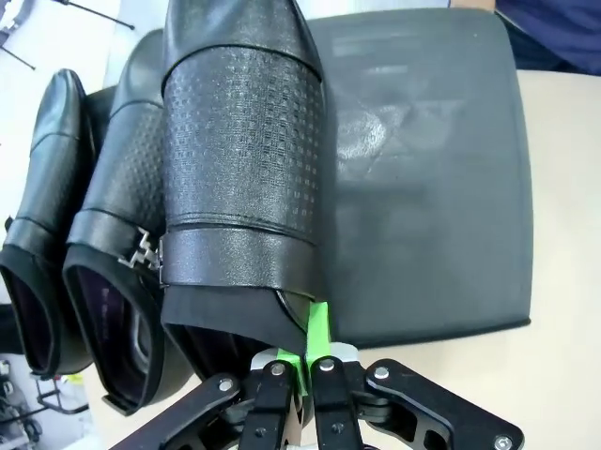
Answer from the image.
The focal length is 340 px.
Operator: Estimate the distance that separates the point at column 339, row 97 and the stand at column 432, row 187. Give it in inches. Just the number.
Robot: 4
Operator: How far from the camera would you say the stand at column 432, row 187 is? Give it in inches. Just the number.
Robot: 9
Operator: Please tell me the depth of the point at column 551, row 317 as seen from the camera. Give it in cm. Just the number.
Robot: 28
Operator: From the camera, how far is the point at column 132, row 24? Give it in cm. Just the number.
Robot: 152
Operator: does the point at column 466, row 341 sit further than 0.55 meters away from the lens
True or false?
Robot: false
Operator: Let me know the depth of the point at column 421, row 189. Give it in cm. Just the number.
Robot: 23
